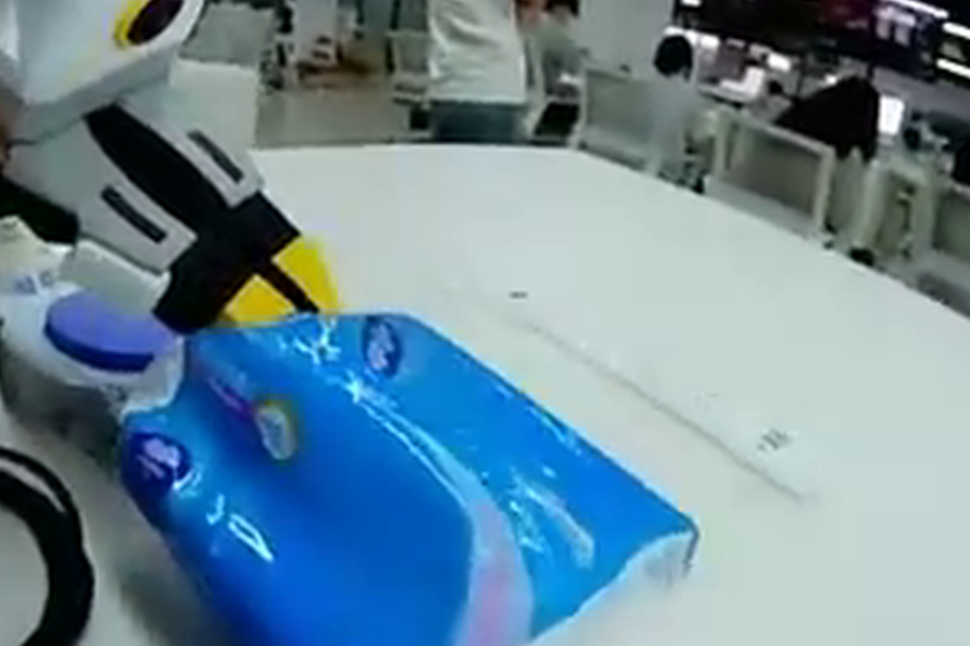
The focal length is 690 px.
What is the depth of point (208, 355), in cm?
19.3
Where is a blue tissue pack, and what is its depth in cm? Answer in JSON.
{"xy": [375, 506], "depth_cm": 16.3}
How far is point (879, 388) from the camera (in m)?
0.422
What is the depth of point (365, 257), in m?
0.486
